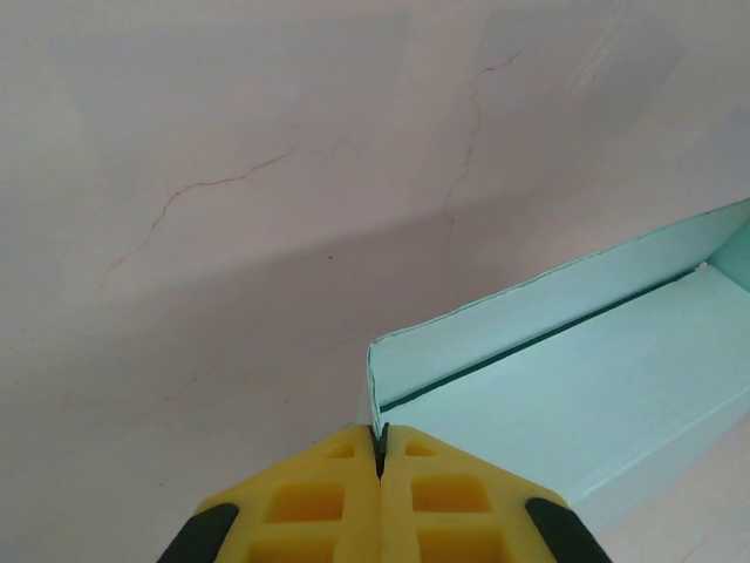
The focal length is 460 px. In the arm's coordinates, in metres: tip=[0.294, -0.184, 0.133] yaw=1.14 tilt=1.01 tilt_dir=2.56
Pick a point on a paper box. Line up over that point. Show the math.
Paper box: pixel (594, 375)
Spot straight below the gripper: (320, 506)
Offset right in the picture ≈ 0.066 m
Offset up in the picture ≈ 0.025 m
Picture right, in the arm's axes = (cos(yaw), sin(yaw)) = (cos(1.14), sin(1.14)) = (0.418, 0.909)
Picture up, in the arm's axes = (-sin(yaw), cos(yaw)) = (-0.909, 0.418)
Move = offset right * picture right + offset up * picture up = 0.066 * (0.418, 0.909) + 0.025 * (-0.909, 0.418) = (0.005, 0.070) m
Target = tip + move = (0.294, -0.184) + (0.005, 0.070) = (0.299, -0.114) m
Length of the move = sqrt(0.005^2 + 0.070^2) = 0.070 m
Lined up already (within 0.02 m)? 0.070 >= 0.02, so no
